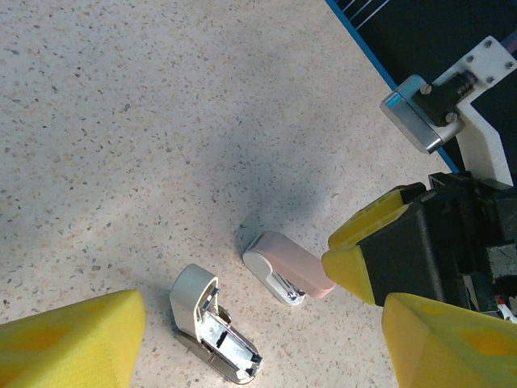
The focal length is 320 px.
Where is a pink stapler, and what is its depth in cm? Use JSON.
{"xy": [292, 272], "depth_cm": 22.7}
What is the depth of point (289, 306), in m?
0.261
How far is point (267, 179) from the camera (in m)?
0.294
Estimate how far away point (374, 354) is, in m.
0.296
